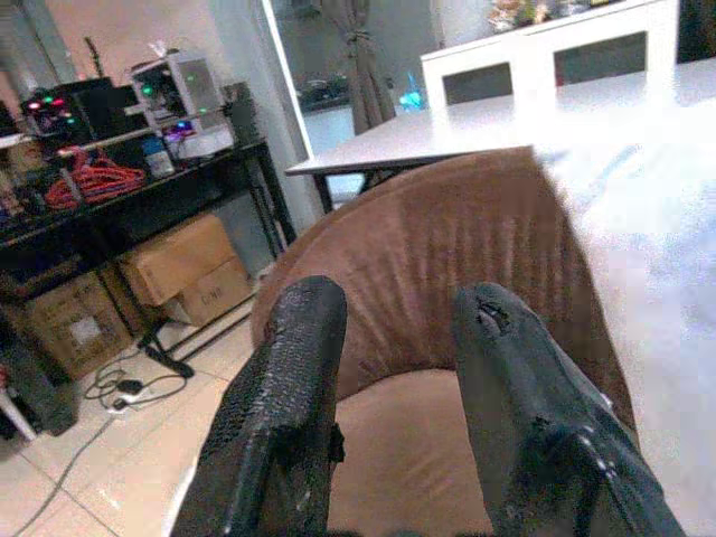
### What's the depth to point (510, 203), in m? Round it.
0.75m

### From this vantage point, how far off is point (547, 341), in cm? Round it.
7cm

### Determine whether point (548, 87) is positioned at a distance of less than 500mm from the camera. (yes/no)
no

